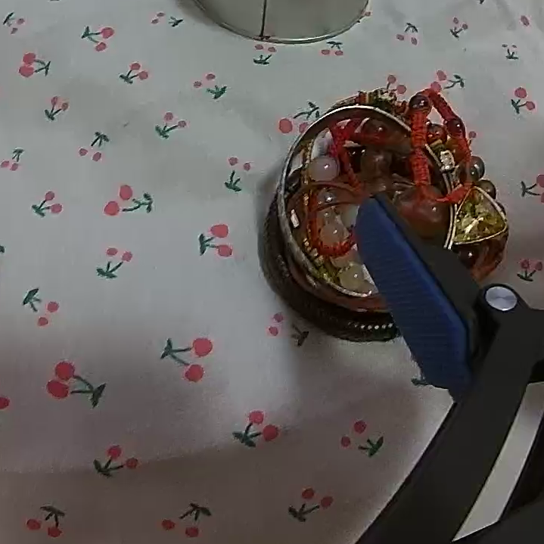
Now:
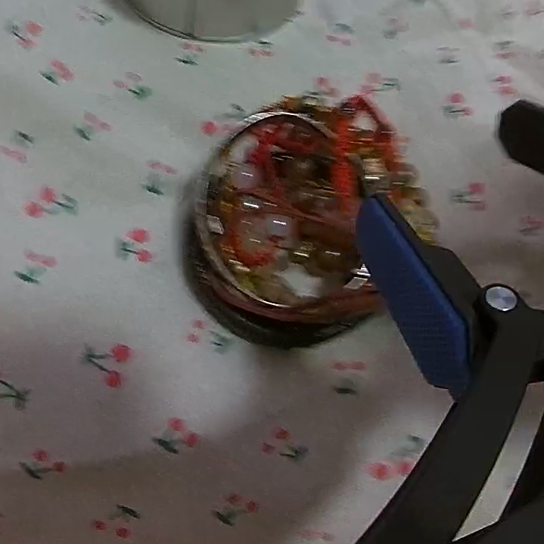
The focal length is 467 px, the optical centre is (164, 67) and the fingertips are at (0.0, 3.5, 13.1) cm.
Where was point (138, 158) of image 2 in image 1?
[216, 155]
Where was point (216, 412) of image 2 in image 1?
[294, 405]
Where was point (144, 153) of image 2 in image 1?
[222, 150]
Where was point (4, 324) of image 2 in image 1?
[81, 321]
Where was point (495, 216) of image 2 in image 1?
out of view
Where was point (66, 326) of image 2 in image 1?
[143, 321]
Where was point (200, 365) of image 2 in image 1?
[279, 358]
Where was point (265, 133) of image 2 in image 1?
[340, 128]
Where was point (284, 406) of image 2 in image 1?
[363, 398]
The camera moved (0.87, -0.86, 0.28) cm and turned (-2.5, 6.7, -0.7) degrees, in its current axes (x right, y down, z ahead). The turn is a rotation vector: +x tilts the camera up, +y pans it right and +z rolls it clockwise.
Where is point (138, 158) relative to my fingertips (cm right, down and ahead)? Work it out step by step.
Match in image 1: (216, 155)
Lens distortion: small
Corrected for the turn = (216, 155) rotated by (2.5, -6.7, 0.7) degrees = (160, 134)
Shift in y = 134 − 158 = -24 px
Pixels from centre = 134 − 67 = 67 px
Depth = (focal length × move down − pixels from centre × move ahead) ÷ shift = (467 × (-0.86) − 67 × 0.28) ÷ (-24) = (-401.62 − 18.76) ÷ (-24) = -420.38 ÷ (-24) = 17.5 cm
Right of the camera = (x − centre x) × depth ÷ focal length = (138 − 164) × 17.5 ÷ 467 = -1.0 cm
Down from the camera = (y − centre y) × depth ÷ focal length = (158 − 67) × 17.5 ÷ 467 = 3.4 cm
From the fingertips = (right, down, depth) − fingertips = (-1.0, 3.4, 17.5) − (0.0, 3.5, 13.1) = (-1.0, -0.1, 4.4) cm
Is that point where the fingertips would close? no
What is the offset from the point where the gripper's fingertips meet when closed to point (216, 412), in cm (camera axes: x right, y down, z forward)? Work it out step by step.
Match in image 1: (294, 405)
Lens distortion: noticeable, but triangulation still works here
Corrected for the turn = (294, 405) rotated by (2.5, -6.7, 0.7) degrees = (230, 368)
Shift in y = 368 − 412 = -44 px
Pixels from centre = 368 − 67 = 301 px
Depth = (focal length × move down − pixels from centre × move ahead) ÷ shift = (467 × (-0.86) − 301 × 0.28) ÷ (-44) = (-401.62 − 84.28) ÷ (-44) = -485.9 ÷ (-44) = 11.0 cm
Right of the camera ≈ 1.5 cm
Down from the camera ≈ 10.2 cm
From the fingertips = (right, down, depth) − fingertips = (1.5, 10.2, 11.0) − (0.0, 3.5, 13.1) = (1.5, 6.7, -2.1) cm
Is that point where the fingertips would close? no
